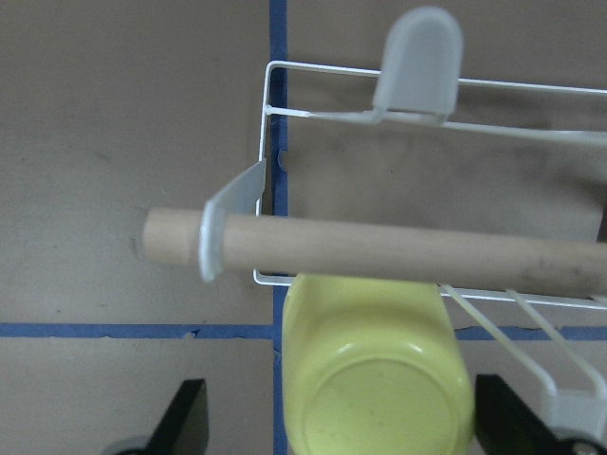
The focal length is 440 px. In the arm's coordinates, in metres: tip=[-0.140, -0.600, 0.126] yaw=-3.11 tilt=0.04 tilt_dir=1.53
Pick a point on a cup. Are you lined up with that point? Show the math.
Cup: at (379, 378)
Spot straight below the gripper: (338, 389)
Error right in the image ≈ 0.010 m
Error up in the image ≈ 0.020 m
Image right, in the arm's axes = (cos(yaw), sin(yaw)) = (cos(-3.11), sin(-3.11)) = (-1.000, -0.032)
Image up, in the arm's axes = (-sin(yaw), cos(yaw)) = (0.032, -1.000)
Move = error right × image right + error up × image up = 0.010 × (-1.000, -0.032) + 0.020 × (0.032, -1.000) = (-0.009, -0.020) m
Target = tip + move = (-0.140, -0.600) + (-0.009, -0.020) = (-0.149, -0.620) m
Length of the move = √((-0.009)² + (-0.020)²) = 0.022 m
Lined up (within 0.02 m)? 0.022 ≥ 0.02, so no
